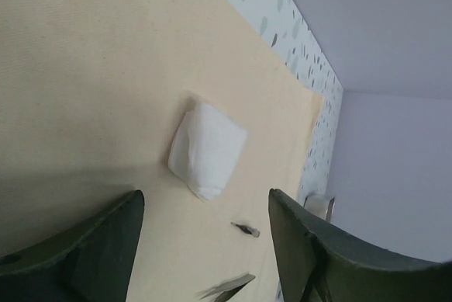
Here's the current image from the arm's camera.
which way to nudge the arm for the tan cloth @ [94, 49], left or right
left

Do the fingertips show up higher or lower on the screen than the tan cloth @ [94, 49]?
lower

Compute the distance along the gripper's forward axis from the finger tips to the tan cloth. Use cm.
2.1 cm

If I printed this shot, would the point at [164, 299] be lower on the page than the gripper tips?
yes

